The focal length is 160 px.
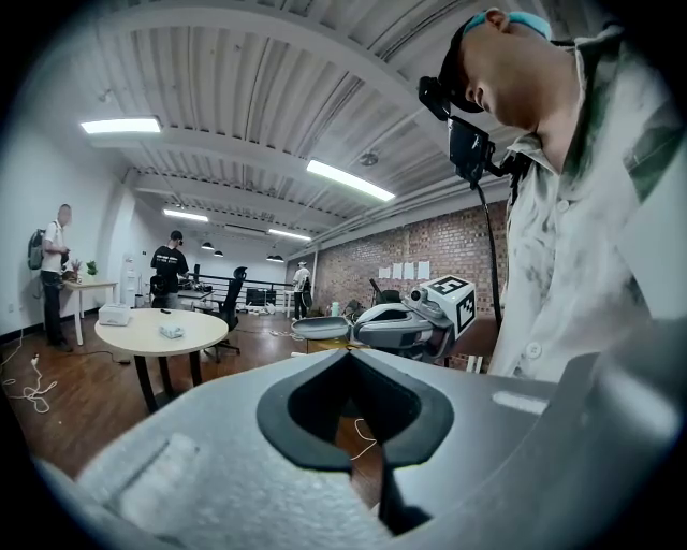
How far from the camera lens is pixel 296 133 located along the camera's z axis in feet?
5.488

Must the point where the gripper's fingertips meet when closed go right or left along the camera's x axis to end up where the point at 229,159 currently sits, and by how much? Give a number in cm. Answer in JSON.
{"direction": "left", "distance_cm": 159.5}

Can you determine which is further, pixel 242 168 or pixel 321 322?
pixel 242 168

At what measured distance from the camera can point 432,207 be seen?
2.445 meters

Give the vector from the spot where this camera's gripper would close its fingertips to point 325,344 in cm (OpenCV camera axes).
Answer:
(-14.1, 45.9, 96.7)

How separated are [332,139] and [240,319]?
4442mm

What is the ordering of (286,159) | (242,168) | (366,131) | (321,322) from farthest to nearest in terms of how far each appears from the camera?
(242,168)
(286,159)
(366,131)
(321,322)

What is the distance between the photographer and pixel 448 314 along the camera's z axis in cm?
21.4

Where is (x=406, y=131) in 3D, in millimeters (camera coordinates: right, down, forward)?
(721, -1643, 1483)

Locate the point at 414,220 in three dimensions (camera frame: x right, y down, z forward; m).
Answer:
(1.270, -0.919, 2.732)

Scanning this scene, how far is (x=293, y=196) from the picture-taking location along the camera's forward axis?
339.3 centimetres

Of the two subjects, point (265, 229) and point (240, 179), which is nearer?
point (240, 179)

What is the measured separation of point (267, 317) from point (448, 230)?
15.851ft

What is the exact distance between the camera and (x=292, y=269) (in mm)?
5450

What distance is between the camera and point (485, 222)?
172.2 centimetres

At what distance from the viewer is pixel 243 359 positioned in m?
1.919

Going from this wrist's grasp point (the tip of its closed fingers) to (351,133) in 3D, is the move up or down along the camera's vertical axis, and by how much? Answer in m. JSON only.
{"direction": "up", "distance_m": 1.762}

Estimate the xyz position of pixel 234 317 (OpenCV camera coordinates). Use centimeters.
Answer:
(-152.9, 64.0, 195.6)

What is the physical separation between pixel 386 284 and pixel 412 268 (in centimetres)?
66.7

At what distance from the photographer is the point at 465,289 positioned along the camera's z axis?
0.217 m

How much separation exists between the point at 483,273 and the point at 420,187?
1.777 metres

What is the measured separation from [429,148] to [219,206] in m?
5.290

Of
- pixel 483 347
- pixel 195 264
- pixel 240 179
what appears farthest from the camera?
pixel 195 264

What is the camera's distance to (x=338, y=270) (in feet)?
15.938

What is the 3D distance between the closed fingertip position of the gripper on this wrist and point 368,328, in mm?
93

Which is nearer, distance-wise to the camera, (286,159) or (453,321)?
(453,321)

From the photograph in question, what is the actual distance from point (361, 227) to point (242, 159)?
304.7 cm
